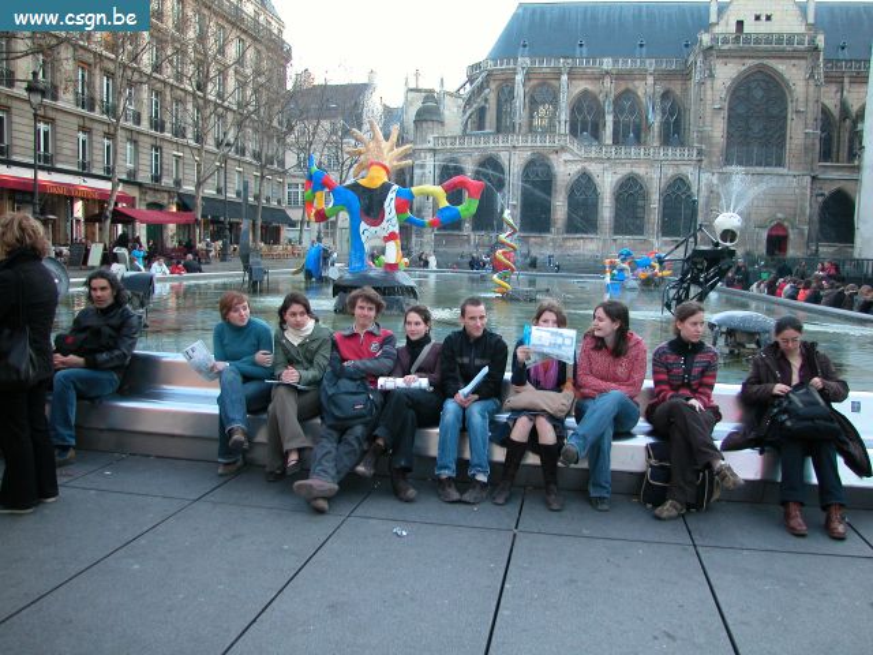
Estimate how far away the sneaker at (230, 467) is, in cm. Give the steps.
Opposite edges: (217, 470), (243, 466)
Actual span across the line of sight ≈ 18.2 cm
Span in the image = √((243 − 217)² + (470 − 466)²) = 26 px
Focal length ≈ 710 px
Depth = focal length × actual span / span in the image = 710 × 18.2 / 26 = 497.0 cm
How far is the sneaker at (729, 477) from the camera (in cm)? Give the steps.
Opposite edges: (717, 462), (737, 488)
Actual span across the line of sight ≈ 19.6 cm
Span in the image = √((737 − 717)² + (488 − 462)²) = 33 px
Depth = focal length × actual span / span in the image = 710 × 19.6 / 33 = 421.7 cm
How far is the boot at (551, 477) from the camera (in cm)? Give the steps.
Opposite edges: (549, 444), (552, 511)
Actual span across the line of sight ≈ 41.5 cm
Span in the image = √((552 − 549)² + (511 − 444)²) = 67 px
Depth = focal length × actual span / span in the image = 710 × 41.5 / 67 = 439.8 cm
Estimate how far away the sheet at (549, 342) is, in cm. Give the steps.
Opposite edges: (522, 341), (576, 347)
Actual span across the line of sight ≈ 33.9 cm
Span in the image = √((576 − 522)² + (347 − 341)²) = 54 px
Depth = focal length × actual span / span in the image = 710 × 33.9 / 54 = 445.7 cm
